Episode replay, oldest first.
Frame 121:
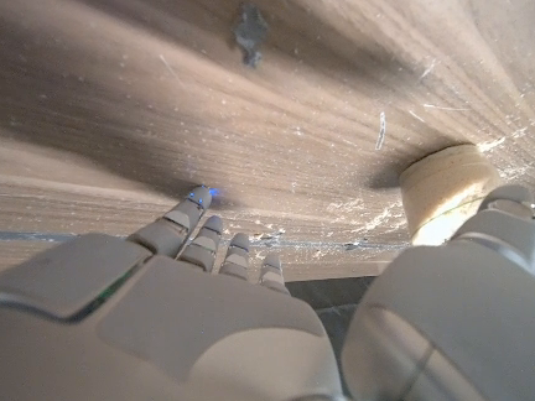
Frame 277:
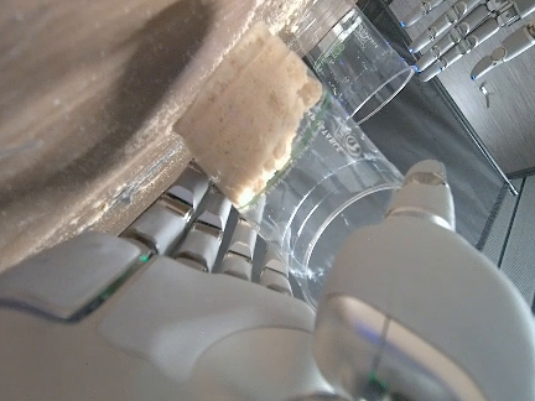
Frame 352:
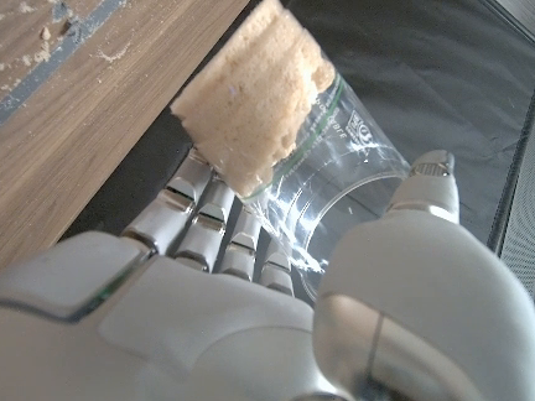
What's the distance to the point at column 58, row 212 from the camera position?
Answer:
0.409 meters
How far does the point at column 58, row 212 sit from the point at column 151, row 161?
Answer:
0.174 meters
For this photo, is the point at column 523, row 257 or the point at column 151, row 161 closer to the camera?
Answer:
the point at column 151, row 161
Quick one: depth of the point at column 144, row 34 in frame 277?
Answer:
0.101 meters
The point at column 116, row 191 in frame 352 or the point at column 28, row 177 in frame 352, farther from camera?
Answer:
the point at column 116, row 191 in frame 352
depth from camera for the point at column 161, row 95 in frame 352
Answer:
0.509 meters
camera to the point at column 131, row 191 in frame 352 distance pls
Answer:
0.513 meters
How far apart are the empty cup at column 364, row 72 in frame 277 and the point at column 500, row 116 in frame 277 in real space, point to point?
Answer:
2.114 meters
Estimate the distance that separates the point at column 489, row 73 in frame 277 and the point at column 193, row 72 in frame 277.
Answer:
2.176 meters
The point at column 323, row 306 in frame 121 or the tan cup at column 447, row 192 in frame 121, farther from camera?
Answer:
the point at column 323, row 306 in frame 121
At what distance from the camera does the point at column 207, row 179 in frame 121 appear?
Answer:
0.187 meters
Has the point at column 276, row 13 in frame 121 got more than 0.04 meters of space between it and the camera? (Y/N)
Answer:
Y
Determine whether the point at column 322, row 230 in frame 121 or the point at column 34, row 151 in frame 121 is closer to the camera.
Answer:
the point at column 34, row 151 in frame 121
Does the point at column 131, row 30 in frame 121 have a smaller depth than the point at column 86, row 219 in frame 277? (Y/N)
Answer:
Y
